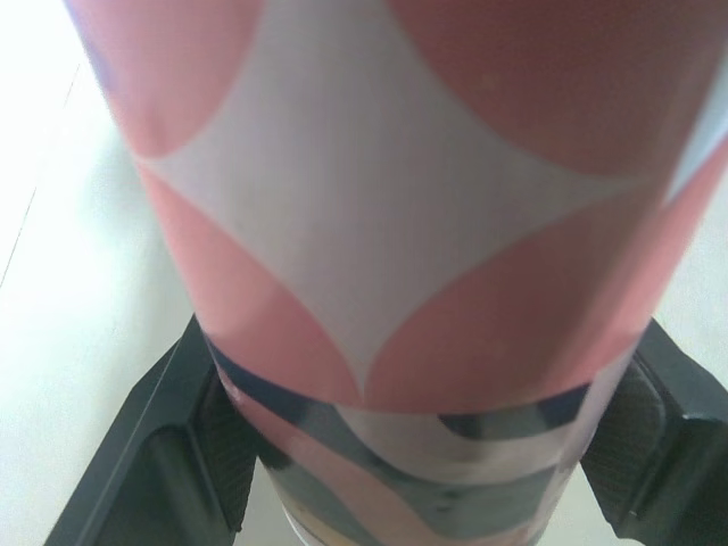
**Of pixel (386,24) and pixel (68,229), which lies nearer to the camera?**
pixel (386,24)

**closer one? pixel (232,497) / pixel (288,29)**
pixel (288,29)

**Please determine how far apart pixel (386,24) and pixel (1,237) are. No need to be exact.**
approximately 8 inches

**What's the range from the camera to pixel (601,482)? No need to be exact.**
approximately 3 inches

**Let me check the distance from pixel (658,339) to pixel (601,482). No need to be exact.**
approximately 1 inch

